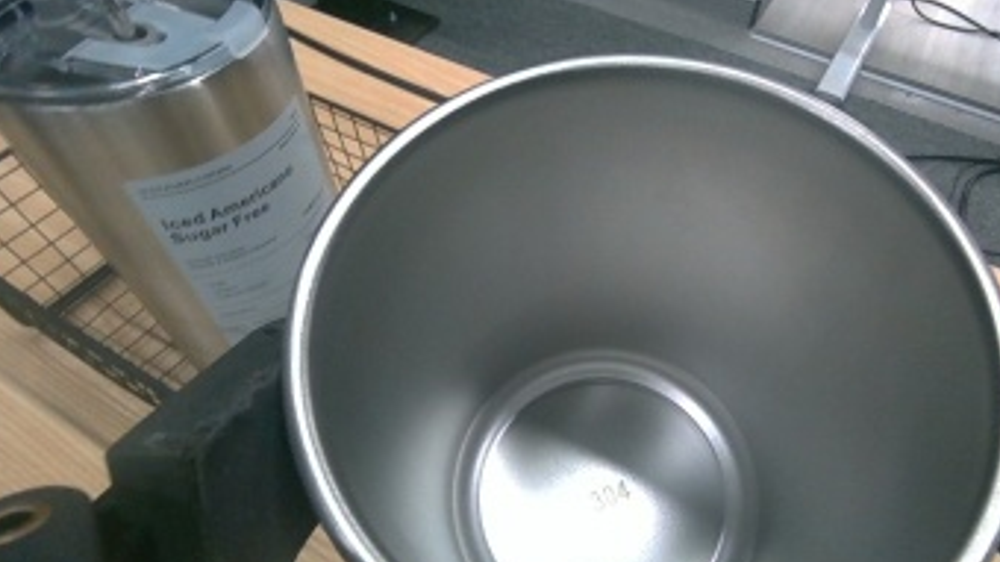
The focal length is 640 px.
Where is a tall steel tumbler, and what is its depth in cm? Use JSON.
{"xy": [148, 113], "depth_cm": 17.6}
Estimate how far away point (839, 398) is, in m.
0.093
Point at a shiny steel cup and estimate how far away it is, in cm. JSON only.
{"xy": [654, 386], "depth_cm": 12.3}
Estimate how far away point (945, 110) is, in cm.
153.5
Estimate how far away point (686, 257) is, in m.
0.104
